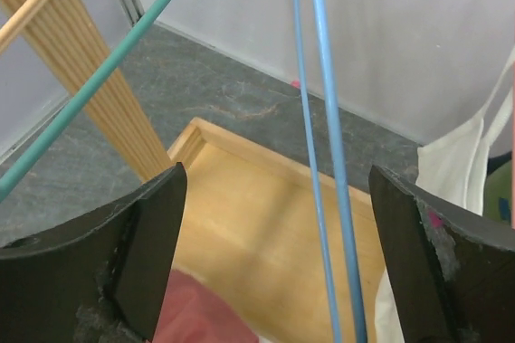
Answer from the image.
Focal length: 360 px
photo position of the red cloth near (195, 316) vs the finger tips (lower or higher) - lower
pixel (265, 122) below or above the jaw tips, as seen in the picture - above
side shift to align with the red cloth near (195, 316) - left 8 cm
